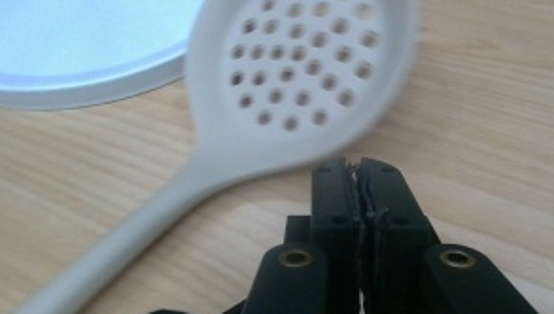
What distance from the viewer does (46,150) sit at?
0.627ft

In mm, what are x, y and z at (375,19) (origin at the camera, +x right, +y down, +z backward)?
(38, -53, -159)

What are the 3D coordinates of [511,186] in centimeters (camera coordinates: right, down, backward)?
(9.4, 1.2, -15.7)

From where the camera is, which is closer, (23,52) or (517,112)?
(517,112)

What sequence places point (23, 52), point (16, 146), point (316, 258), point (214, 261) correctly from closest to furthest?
point (316, 258)
point (214, 261)
point (16, 146)
point (23, 52)

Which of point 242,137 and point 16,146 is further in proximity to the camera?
point 16,146

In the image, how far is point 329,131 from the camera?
0.517 ft

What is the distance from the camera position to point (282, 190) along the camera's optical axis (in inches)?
6.54

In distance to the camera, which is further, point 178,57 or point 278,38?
point 178,57

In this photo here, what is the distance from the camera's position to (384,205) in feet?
0.271

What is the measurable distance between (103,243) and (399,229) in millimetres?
117

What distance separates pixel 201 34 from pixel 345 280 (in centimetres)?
14.2

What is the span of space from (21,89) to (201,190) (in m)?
0.104

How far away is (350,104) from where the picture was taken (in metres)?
0.157

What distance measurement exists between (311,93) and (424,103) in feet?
0.200

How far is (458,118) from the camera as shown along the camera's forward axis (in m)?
0.181

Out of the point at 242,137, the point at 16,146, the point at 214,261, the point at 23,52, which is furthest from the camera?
the point at 23,52

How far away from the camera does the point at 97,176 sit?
179 millimetres

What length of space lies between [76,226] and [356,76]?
4.83 inches

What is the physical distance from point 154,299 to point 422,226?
0.341ft

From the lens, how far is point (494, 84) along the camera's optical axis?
7.59 inches

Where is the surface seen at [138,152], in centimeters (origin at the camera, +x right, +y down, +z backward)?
(-6.0, -0.2, -18.6)

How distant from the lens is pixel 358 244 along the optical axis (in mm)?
79
